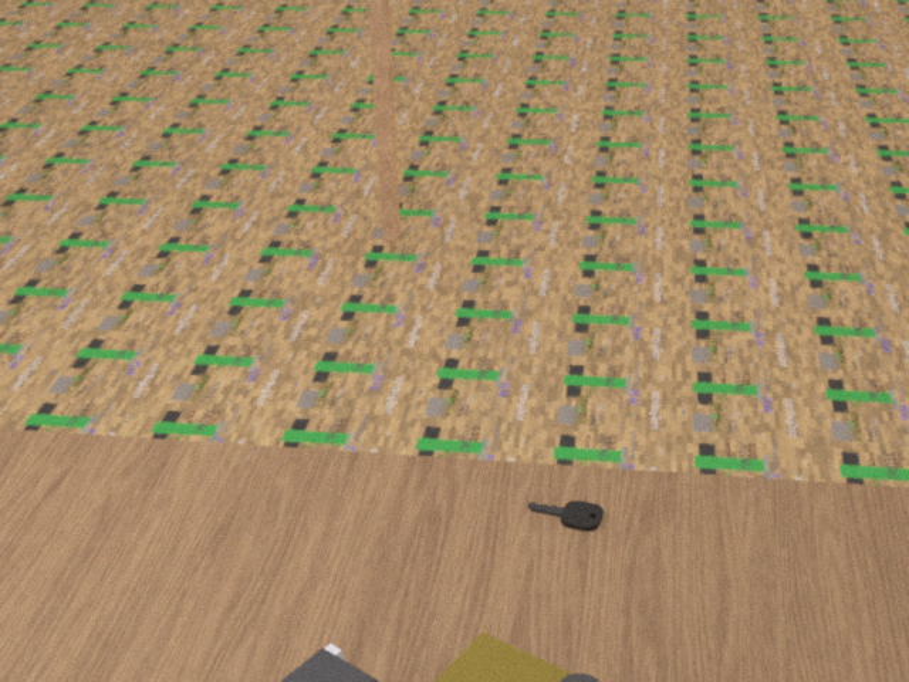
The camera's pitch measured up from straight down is 60 degrees.
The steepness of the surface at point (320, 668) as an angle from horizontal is 0 degrees.
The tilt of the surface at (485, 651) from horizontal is 0 degrees.
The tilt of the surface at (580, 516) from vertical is 90 degrees.
